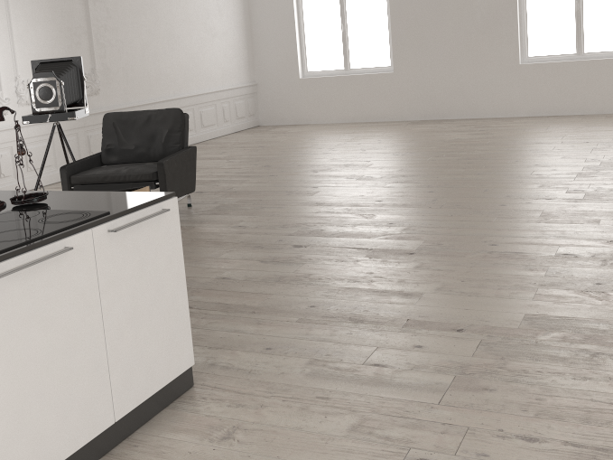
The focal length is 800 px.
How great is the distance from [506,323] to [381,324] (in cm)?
62

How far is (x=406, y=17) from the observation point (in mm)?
13062

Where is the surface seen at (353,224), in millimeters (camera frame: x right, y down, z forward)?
(373, -47, 6434)

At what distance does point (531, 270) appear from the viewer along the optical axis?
16.2 ft

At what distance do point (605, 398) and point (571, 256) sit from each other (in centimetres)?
202

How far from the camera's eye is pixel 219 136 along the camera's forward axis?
43.8ft

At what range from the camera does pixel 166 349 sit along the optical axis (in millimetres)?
3398

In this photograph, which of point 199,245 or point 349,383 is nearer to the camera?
point 349,383

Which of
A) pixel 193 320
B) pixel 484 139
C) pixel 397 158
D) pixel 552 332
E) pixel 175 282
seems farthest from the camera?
pixel 484 139

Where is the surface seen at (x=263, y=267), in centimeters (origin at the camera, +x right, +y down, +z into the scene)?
(-29, 25, 540)

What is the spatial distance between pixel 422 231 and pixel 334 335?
83.8 inches

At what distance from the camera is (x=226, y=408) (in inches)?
134

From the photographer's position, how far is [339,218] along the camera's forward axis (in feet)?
21.9

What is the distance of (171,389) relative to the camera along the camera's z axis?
347cm

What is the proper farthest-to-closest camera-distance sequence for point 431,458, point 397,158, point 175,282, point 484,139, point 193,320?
point 484,139 → point 397,158 → point 193,320 → point 175,282 → point 431,458

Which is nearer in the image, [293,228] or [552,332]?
[552,332]

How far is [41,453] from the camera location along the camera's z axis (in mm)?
2735

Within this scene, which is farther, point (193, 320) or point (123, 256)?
point (193, 320)

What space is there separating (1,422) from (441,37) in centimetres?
1146

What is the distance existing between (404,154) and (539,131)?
228 cm

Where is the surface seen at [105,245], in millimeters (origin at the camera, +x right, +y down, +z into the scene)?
(-762, 59, 2996)

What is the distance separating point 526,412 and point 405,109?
10659mm

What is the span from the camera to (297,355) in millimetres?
3890
